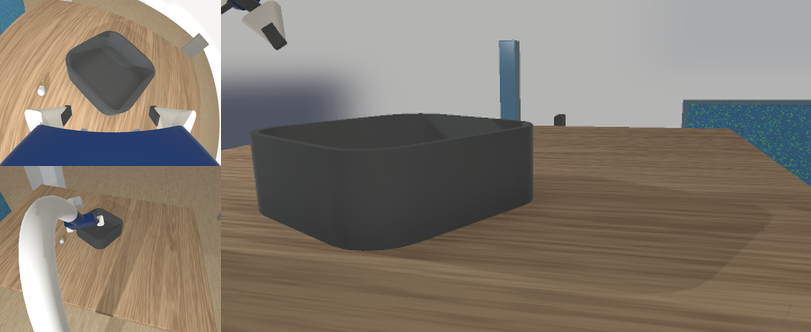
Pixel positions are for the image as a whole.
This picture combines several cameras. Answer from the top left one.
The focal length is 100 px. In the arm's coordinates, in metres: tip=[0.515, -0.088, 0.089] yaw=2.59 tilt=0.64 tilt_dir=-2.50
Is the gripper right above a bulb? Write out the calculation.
Bulb: at (41, 88)
Where the gripper would land if it went straight down: (94, 118)
Gap right in the picture: about -0.150 m
Gap up in the picture: about 0.058 m
Picture right, in the arm's axes = (cos(yaw), sin(yaw)) = (cos(2.59), sin(2.59)) = (-0.852, 0.524)
Picture up, in the arm's axes = (-sin(yaw), cos(yaw)) = (-0.524, -0.852)
Move = gap right * picture right + gap up * picture up = -0.150 * (-0.852, 0.524) + 0.058 * (-0.524, -0.852) = (0.097, -0.128) m
Goal = tip + move = (0.515, -0.088) + (0.097, -0.128) = (0.612, -0.216) m
Distance to move = sqrt(0.097^2 + (-0.128)^2) = 0.161 m
Lined up (within 0.02 m)? 0.161 >= 0.02, so no
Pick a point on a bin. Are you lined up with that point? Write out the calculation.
Bin: at (110, 72)
Where the gripper would land if it went straight down: (94, 118)
Gap right in the picture: about 0.041 m
Gap up in the picture: about 0.144 m
Picture right, in the arm's axes = (cos(yaw), sin(yaw)) = (cos(2.59), sin(2.59)) = (-0.852, 0.524)
Picture up, in the arm's axes = (-sin(yaw), cos(yaw)) = (-0.524, -0.852)
Move = gap right * picture right + gap up * picture up = 0.041 * (-0.852, 0.524) + 0.144 * (-0.524, -0.852) = (-0.110, -0.101) m
Goal = tip + move = (0.515, -0.088) + (-0.110, -0.101) = (0.405, -0.189) m
Distance to move = sqrt((-0.110)^2 + (-0.101)^2) = 0.149 m
Lined up (within 0.02 m)? 0.149 >= 0.02, so no
